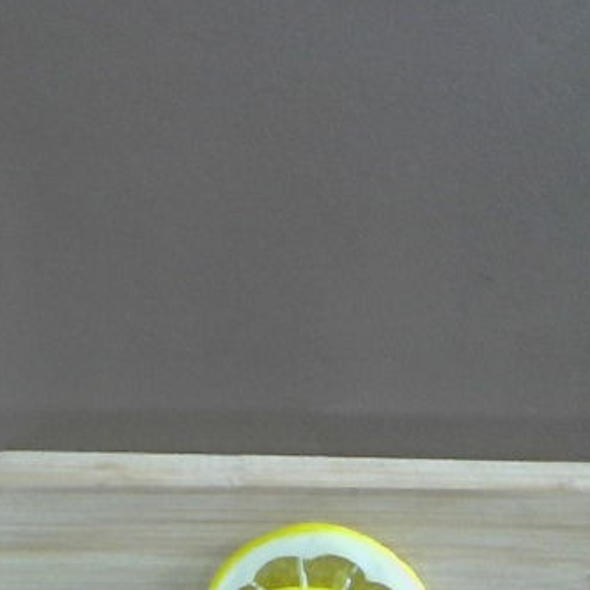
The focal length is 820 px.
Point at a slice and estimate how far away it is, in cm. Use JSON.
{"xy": [303, 558], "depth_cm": 19.8}
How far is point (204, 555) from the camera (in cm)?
20.4
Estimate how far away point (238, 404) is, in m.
0.22
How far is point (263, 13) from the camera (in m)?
0.21
